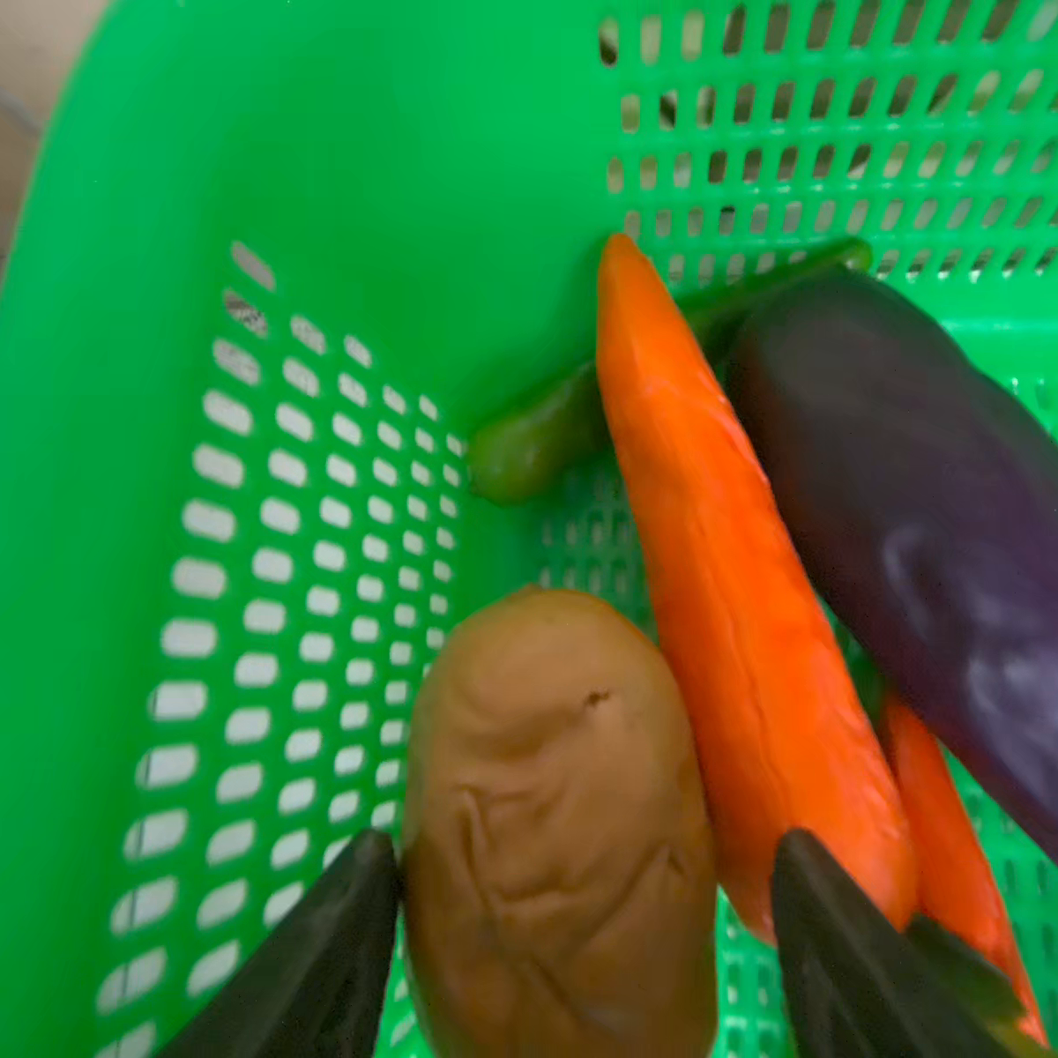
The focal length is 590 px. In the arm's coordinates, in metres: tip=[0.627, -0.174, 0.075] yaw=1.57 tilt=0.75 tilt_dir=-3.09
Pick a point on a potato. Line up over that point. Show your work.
Potato: at (556, 839)
Spot straight below the gripper: (582, 870)
Error right in the picture ≈ -0.003 m
Error up in the picture ≈ 0.007 m
Picture right, in the arm's axes = (cos(yaw), sin(yaw)) = (cos(1.57), sin(1.57)) = (0.001, 1.000)
Picture up, in the arm's axes = (-sin(yaw), cos(yaw)) = (-1.000, 0.001)
Move = error right × picture right + error up × picture up = -0.003 × (0.001, 1.000) + 0.007 × (-1.000, 0.001) = (-0.007, -0.003) m
New position = tip + move = (0.627, -0.174) + (-0.007, -0.003) = (0.620, -0.177) m
Length of the move = √((-0.007)² + (-0.003)²) = 0.008 m
Lined up already (within 0.02 m)? 0.008 < 0.02, so yes
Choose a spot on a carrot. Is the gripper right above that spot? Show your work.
Carrot: at (786, 740)
Spot straight below the gripper: (582, 870)
Error right in the picture ≈ 0.035 m
Error up in the picture ≈ 0.018 m
Picture right, in the arm's axes = (cos(yaw), sin(yaw)) = (cos(1.57), sin(1.57)) = (0.001, 1.000)
Picture up, in the arm's axes = (-sin(yaw), cos(yaw)) = (-1.000, 0.001)
Move = error right × picture right + error up × picture up = 0.035 × (0.001, 1.000) + 0.018 × (-1.000, 0.001) = (-0.018, 0.035) m
New position = tip + move = (0.627, -0.174) + (-0.018, 0.035) = (0.609, -0.139) m
Length of the move = √((-0.018)² + 0.035²) = 0.039 m
Lined up (within 0.02 m)? 0.039 ≥ 0.02, so no
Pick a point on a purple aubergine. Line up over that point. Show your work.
Purple aubergine: at (979, 570)
Spot straight below the gripper: (582, 870)
Error right in the picture ≈ 0.069 m
Error up in the picture ≈ 0.045 m
Picture right, in the arm's axes = (cos(yaw), sin(yaw)) = (cos(1.57), sin(1.57)) = (0.001, 1.000)
Picture up, in the arm's axes = (-sin(yaw), cos(yaw)) = (-1.000, 0.001)
Move = error right × picture right + error up × picture up = 0.069 × (0.001, 1.000) + 0.045 × (-1.000, 0.001) = (-0.045, 0.069) m
New position = tip + move = (0.627, -0.174) + (-0.045, 0.069) = (0.582, -0.105) m
Length of the move = √((-0.045)² + 0.069²) = 0.082 m
Lined up already (within 0.02 m)? 0.082 ≥ 0.02, so no
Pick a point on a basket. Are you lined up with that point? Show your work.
Basket: at (333, 192)
Spot straight below the gripper: (582, 870)
Error right in the picture ≈ -0.042 m
Error up in the picture ≈ 0.103 m
Picture right, in the arm's axes = (cos(yaw), sin(yaw)) = (cos(1.57), sin(1.57)) = (0.001, 1.000)
Picture up, in the arm's axes = (-sin(yaw), cos(yaw)) = (-1.000, 0.001)
Move = error right × picture right + error up × picture up = -0.042 × (0.001, 1.000) + 0.103 × (-1.000, 0.001) = (-0.103, -0.042) m
New position = tip + move = (0.627, -0.174) + (-0.103, -0.042) = (0.524, -0.216) m
Length of the move = √((-0.103)² + (-0.042)²) = 0.111 m
Lined up (within 0.02 m)? 0.111 ≥ 0.02, so no
